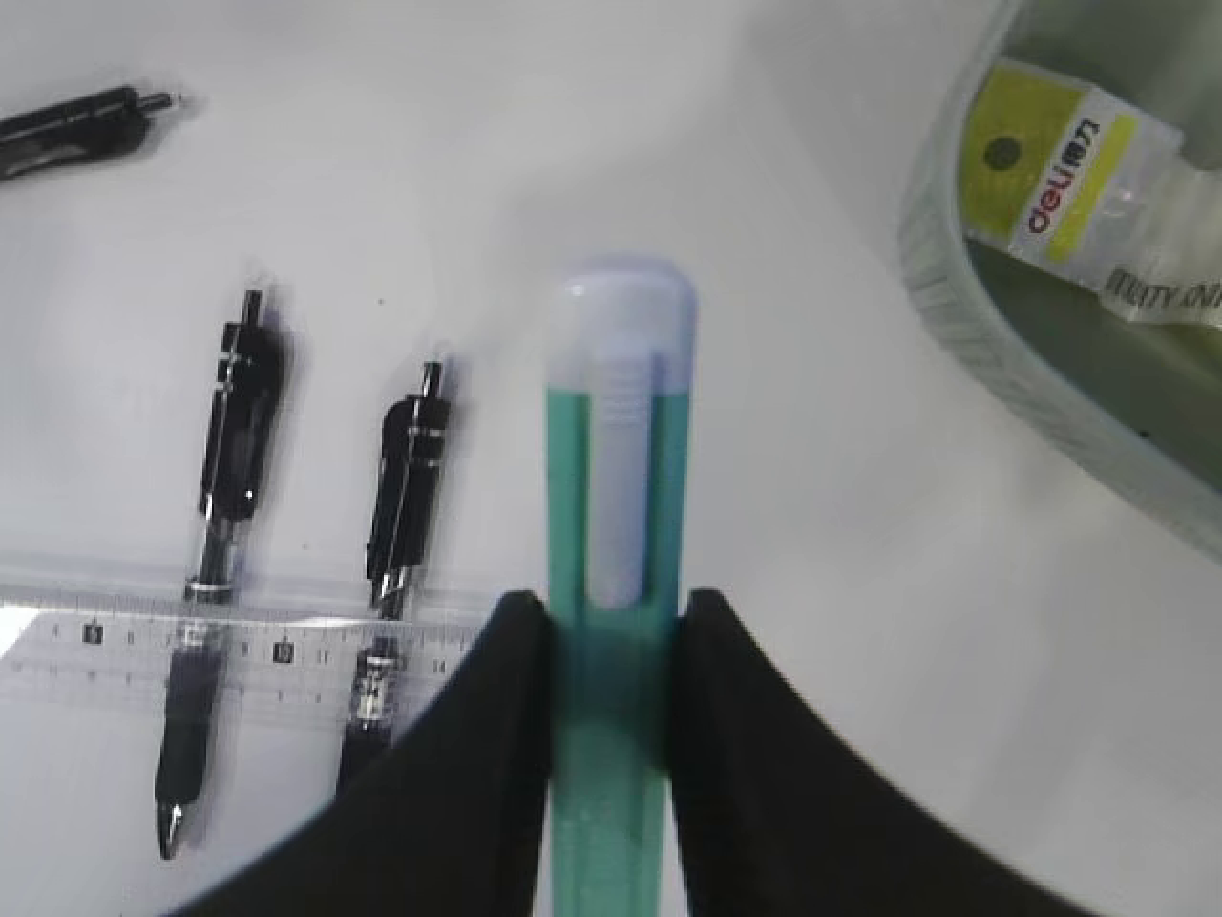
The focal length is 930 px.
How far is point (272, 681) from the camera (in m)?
0.245
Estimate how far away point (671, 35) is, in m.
0.236
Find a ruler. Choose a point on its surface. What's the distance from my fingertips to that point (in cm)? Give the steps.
Where the fingertips would meet: pixel (605, 618), depth ≈ 12.1 cm
Ruler: pixel (73, 648), depth ≈ 24.8 cm
Ahead = object depth - fingertip depth = 24.8 - 12.1 = 12.7 cm
Right of the fingertips ≈ -14.1 cm
Down from the fingertips ≈ 3.4 cm
Distance = √(ahead² + right² + down²) = √(12.7² + (-14.1)² + 3.4²) = 19.3 cm
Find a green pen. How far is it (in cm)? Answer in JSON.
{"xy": [625, 310], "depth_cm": 9.4}
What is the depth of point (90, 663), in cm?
24.9
